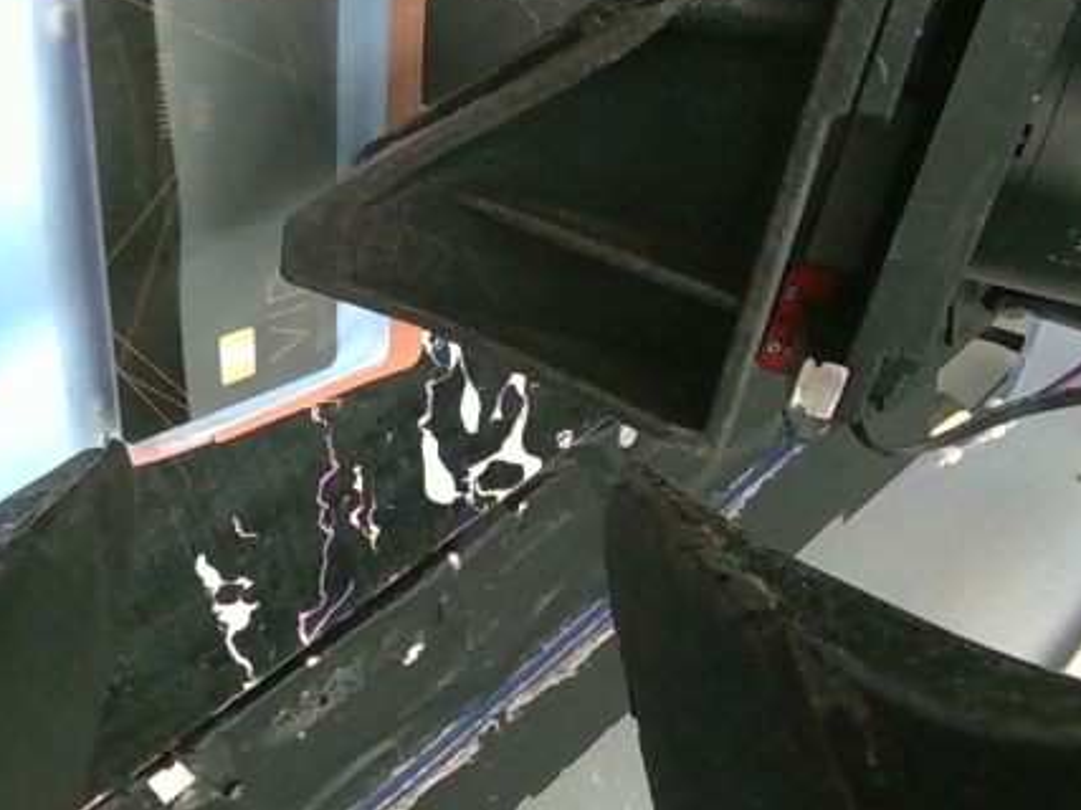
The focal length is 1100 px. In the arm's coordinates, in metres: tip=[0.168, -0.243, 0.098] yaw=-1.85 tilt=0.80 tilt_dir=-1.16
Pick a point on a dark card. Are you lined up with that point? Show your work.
Dark card: at (206, 41)
Where the gripper would land if lowered vertically: (124, 317)
Offset right in the image ≈ 0.019 m
Offset up in the image ≈ 0.048 m
Image right, in the arm's axes = (cos(yaw), sin(yaw)) = (cos(-1.85), sin(-1.85)) = (-0.276, -0.961)
Image up, in the arm's axes = (-sin(yaw), cos(yaw)) = (0.961, -0.276)
Move = offset right * image right + offset up * image up = 0.019 * (-0.276, -0.961) + 0.048 * (0.961, -0.276) = (0.041, -0.032) m
Target = tip + move = (0.168, -0.243) + (0.041, -0.032) = (0.209, -0.275) m
Length of the move = sqrt(0.041^2 + (-0.032)^2) = 0.052 m
Lined up (within 0.02 m)? 0.052 >= 0.02, so no
